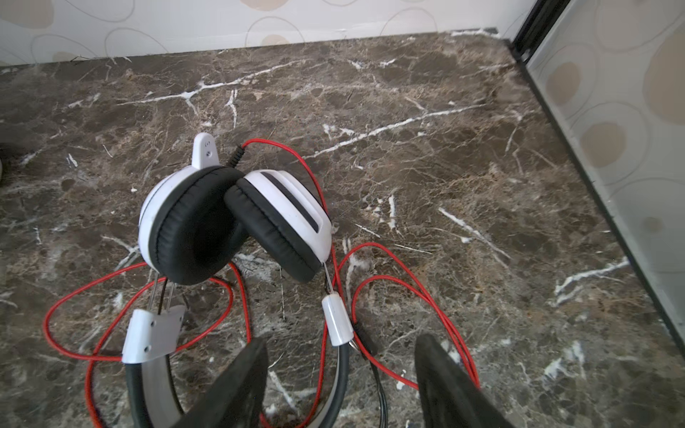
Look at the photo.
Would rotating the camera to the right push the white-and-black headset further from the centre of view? yes
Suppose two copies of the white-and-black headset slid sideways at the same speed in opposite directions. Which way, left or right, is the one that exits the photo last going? right
